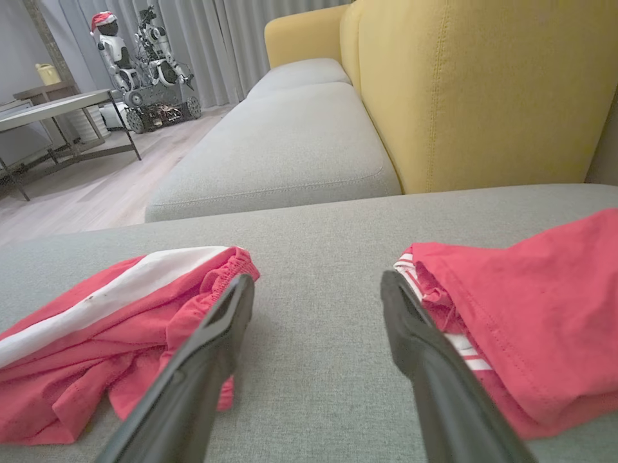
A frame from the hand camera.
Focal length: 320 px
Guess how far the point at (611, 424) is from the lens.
169 millimetres.
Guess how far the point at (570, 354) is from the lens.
173 millimetres.
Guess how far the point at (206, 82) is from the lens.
3628 millimetres.
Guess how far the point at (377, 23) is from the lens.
889 millimetres.
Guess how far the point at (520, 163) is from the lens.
536 millimetres.
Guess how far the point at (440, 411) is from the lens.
63 millimetres.
